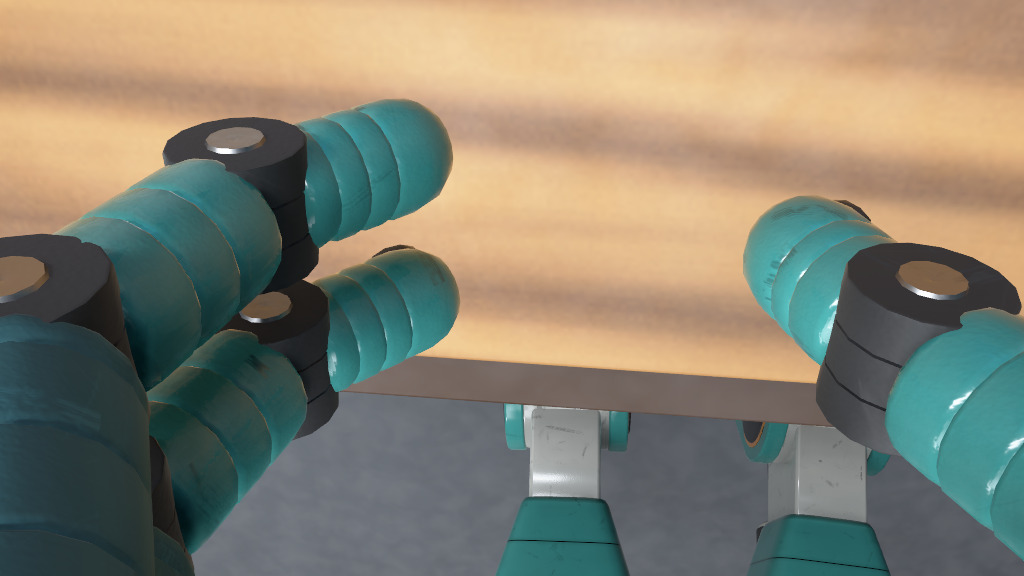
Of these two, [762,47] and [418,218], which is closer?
[762,47]

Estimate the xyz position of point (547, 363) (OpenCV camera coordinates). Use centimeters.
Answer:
(1.1, 2.4, 28.1)

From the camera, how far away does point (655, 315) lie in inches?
10.55

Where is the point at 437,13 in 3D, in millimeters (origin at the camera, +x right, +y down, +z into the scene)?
(-19, -69, 226)

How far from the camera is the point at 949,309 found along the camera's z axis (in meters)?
0.096

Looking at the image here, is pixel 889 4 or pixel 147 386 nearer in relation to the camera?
pixel 147 386

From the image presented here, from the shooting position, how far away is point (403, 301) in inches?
4.90

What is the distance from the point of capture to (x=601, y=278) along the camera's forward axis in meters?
0.263

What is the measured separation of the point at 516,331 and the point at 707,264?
6.1 centimetres

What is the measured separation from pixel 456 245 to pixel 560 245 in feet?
0.099

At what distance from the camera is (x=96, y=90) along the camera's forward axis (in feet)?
0.804

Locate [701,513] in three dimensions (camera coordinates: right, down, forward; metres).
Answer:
(0.290, 0.345, 1.381)

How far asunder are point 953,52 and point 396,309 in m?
0.168

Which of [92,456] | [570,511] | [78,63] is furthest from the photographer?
[570,511]

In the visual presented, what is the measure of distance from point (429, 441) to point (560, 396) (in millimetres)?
1040

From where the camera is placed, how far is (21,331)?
70 millimetres

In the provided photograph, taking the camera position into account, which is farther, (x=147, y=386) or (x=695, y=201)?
(x=695, y=201)

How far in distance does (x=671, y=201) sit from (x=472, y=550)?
1.308 metres

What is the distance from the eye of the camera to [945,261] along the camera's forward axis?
104 millimetres

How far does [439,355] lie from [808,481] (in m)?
0.469

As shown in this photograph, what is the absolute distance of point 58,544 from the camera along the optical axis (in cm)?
5.4

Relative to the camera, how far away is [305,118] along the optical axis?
0.244 meters

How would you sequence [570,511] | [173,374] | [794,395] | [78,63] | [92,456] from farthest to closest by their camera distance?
[570,511], [794,395], [78,63], [173,374], [92,456]
